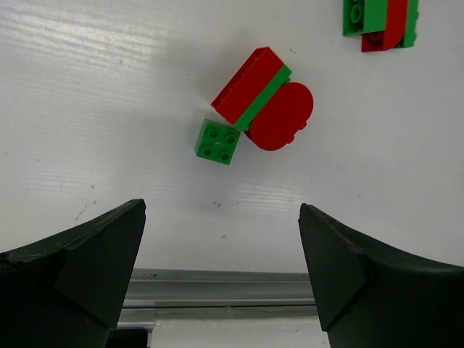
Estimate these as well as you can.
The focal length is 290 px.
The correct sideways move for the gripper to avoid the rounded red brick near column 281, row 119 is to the left.
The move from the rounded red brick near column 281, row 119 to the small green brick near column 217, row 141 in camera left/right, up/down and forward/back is 54 millimeters to the left, 18 millimeters down and 7 millimeters forward.
